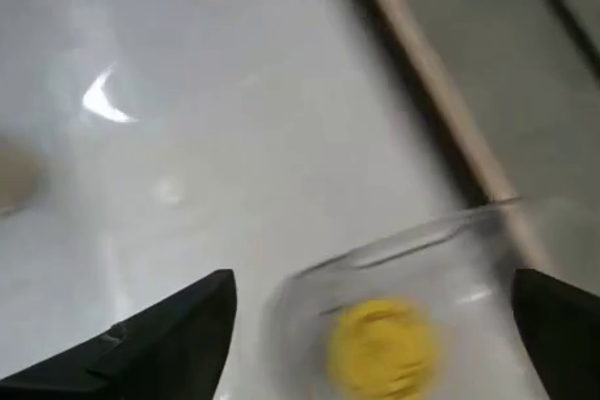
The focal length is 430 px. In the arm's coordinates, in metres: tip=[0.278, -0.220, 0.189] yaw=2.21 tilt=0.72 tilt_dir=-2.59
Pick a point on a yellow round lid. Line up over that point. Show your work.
Yellow round lid: at (381, 344)
Spot straight below the gripper: (350, 332)
Gap right in the image ≈ 0.014 m
Gap up in the image ≈ -0.005 m
Image right, in the arm's axes = (cos(yaw), sin(yaw)) = (cos(2.21), sin(2.21)) = (-0.597, 0.803)
Image up, in the arm's axes = (-sin(yaw), cos(yaw)) = (-0.803, -0.597)
Move = gap right × image right + gap up × image up = 0.014 × (-0.597, 0.803) + (-0.005) × (-0.803, -0.597) = (-0.004, 0.014) m
Goal = tip + move = (0.278, -0.220) + (-0.004, 0.014) = (0.274, -0.206) m
Length of the move = √((-0.004)² + 0.014²) = 0.015 m
Lined up already (within 0.02 m)? 0.015 < 0.02, so yes
